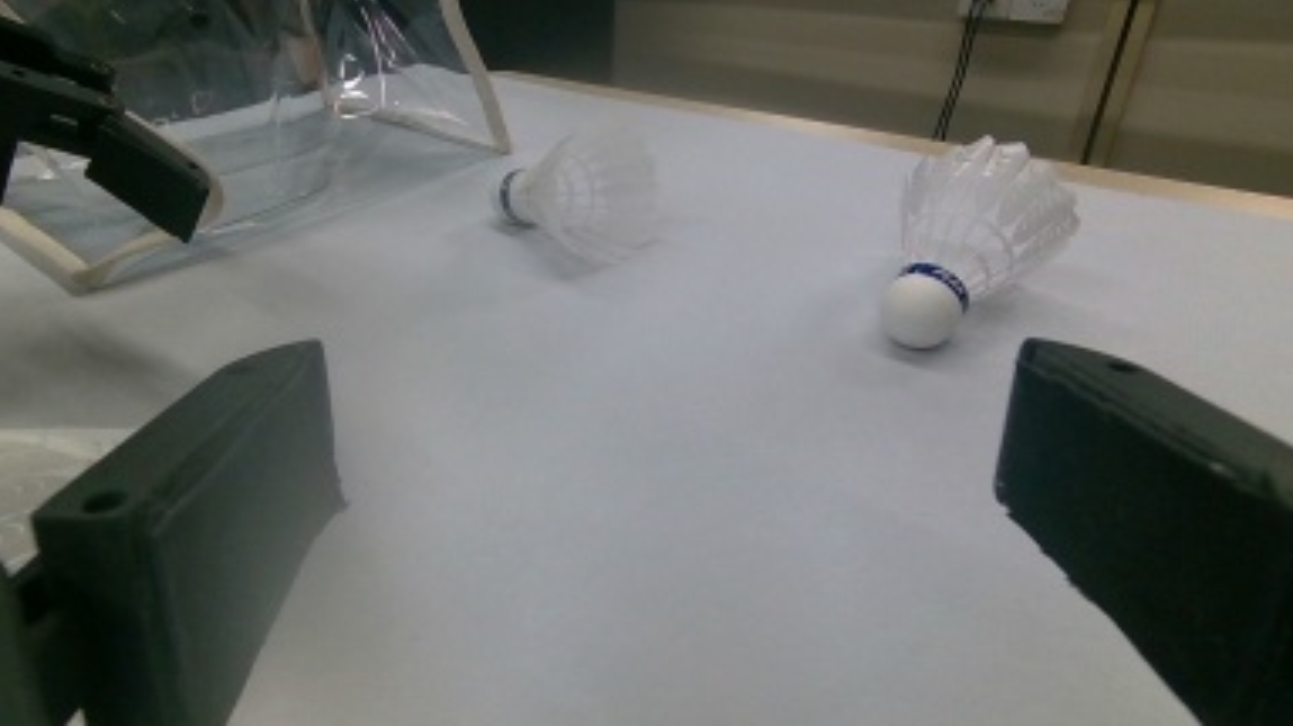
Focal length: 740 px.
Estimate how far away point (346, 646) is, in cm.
16.1
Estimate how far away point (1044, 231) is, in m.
0.258
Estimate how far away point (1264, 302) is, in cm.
27.3
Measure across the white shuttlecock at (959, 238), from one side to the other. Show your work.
Actual size ≈ 5.6 cm
Edge pixels: (909, 176), (1000, 289)
Apparent size = √((1000 - 909)² + (289 - 176)²) = 145 px
